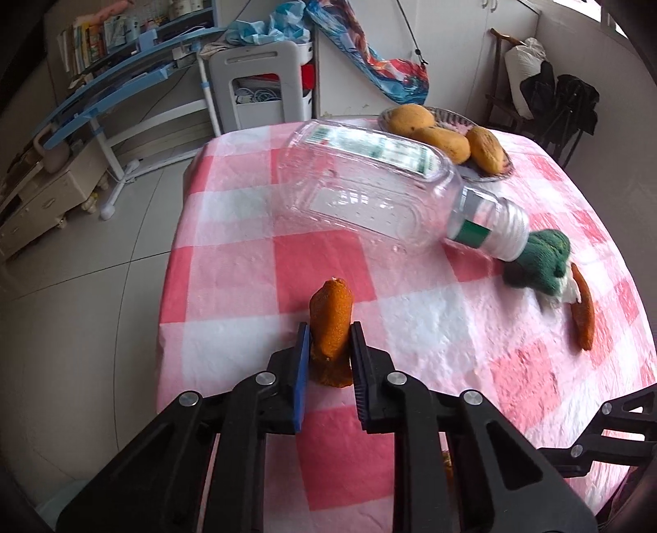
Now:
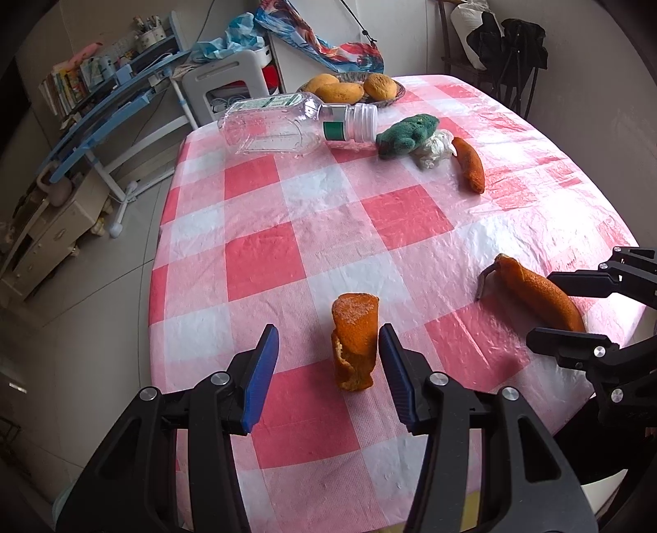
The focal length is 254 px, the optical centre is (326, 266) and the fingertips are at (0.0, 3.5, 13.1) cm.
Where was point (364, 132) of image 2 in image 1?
[507, 250]
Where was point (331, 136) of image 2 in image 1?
[463, 238]
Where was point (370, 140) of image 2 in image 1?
[507, 259]
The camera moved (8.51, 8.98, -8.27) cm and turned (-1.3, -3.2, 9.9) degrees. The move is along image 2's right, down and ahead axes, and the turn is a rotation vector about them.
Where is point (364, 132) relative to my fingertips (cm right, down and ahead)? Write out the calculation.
Match in image 1: (507, 250)
Lens distortion: too large to triangulate
Depth ≈ 20.5 cm
Right of the camera ≈ 3.4 cm
Down from the camera ≈ -12.2 cm
Offset = (right, down, depth) − fingertips = (3.4, -12.2, 20.5) − (0.0, 3.5, 13.1) = (3.4, -15.7, 7.4) cm
Between the fingers? no
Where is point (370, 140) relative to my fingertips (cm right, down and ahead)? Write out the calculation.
Match in image 1: (507, 259)
Lens distortion: too large to triangulate
Depth ≈ 21.3 cm
Right of the camera ≈ 4.1 cm
Down from the camera ≈ -11.8 cm
Offset = (right, down, depth) − fingertips = (4.1, -11.8, 21.3) − (0.0, 3.5, 13.1) = (4.1, -15.3, 8.2) cm
Between the fingers? no
